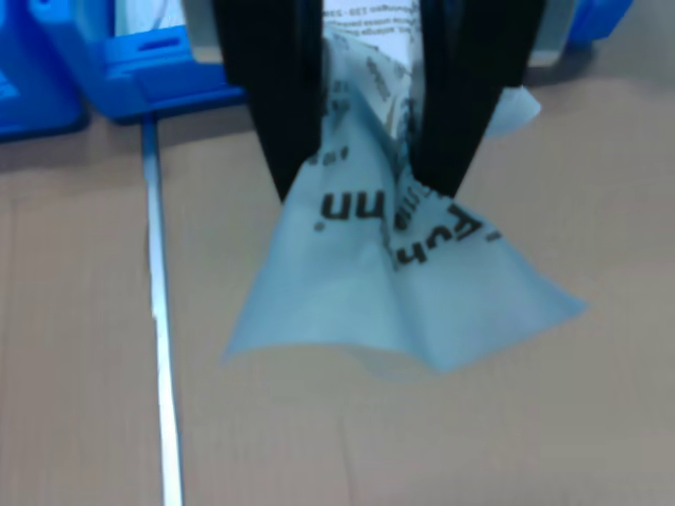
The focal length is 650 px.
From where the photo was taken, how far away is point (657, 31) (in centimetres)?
40.8

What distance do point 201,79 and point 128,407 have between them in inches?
6.86

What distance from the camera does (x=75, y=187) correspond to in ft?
1.202

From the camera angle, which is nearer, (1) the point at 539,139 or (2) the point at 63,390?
(2) the point at 63,390

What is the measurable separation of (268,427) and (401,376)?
6.7cm

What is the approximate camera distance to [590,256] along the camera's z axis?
13.38 inches

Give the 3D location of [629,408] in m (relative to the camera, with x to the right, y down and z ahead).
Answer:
(0.134, 0.073, 0.305)

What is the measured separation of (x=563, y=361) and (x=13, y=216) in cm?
29.8

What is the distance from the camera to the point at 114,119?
386 mm

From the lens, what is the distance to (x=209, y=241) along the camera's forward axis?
13.75 inches

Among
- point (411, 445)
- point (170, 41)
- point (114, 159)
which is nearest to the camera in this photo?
point (411, 445)

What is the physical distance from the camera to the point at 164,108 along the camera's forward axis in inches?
14.52

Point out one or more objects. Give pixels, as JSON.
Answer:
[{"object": "cotton packet", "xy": [390, 286]}]

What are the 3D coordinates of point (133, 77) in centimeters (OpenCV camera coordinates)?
(-10.6, -9.0, 33.7)

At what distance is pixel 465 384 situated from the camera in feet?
1.021

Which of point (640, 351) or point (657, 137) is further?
point (657, 137)

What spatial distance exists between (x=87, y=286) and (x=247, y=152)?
114 millimetres

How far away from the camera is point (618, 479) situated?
0.955 ft
